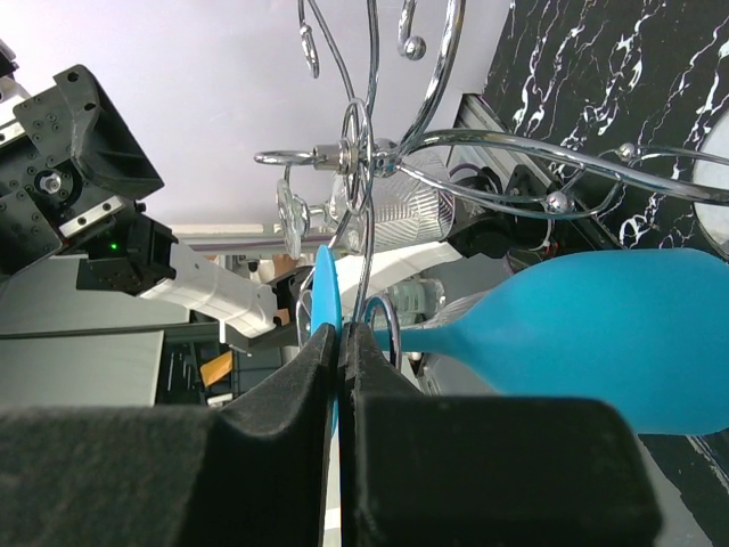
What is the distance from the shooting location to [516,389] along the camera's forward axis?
6.78 inches

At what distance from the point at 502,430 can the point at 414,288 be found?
0.858 m

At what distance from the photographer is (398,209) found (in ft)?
1.067

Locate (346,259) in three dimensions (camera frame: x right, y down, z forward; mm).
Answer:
(-24, -24, 584)

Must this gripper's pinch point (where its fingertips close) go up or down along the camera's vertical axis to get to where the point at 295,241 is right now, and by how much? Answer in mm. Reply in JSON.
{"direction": "up", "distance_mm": 41}

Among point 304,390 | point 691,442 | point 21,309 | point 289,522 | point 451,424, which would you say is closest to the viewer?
point 451,424

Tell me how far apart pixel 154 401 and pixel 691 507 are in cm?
285.7

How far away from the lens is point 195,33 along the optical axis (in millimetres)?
609

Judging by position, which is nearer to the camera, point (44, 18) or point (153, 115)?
point (44, 18)

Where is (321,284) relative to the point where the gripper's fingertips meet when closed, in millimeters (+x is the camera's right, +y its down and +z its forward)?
(-9, -14, 28)

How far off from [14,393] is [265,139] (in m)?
2.805

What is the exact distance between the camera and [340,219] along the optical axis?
31.4cm

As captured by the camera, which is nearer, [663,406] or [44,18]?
[663,406]

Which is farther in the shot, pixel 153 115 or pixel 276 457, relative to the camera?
pixel 153 115

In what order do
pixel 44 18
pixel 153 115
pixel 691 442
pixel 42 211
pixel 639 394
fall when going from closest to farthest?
pixel 639 394
pixel 42 211
pixel 691 442
pixel 44 18
pixel 153 115

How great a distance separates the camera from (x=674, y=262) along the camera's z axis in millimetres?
178

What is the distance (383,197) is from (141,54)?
49.8cm

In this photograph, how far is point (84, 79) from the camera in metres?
0.307

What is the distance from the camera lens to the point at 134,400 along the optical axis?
269.5 cm

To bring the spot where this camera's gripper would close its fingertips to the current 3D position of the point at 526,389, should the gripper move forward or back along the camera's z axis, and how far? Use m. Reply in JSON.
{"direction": "forward", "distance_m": 0.021}

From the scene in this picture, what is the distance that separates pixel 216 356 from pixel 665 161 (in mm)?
2897

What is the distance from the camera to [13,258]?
313 millimetres

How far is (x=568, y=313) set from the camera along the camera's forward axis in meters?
0.169

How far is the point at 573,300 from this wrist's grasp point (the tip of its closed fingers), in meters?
0.091

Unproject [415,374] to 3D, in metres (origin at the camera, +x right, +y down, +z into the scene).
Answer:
(0.112, 0.217, 1.007)

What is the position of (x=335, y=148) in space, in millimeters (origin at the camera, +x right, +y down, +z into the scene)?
(-14, -61, 213)

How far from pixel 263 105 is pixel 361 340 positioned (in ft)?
2.176
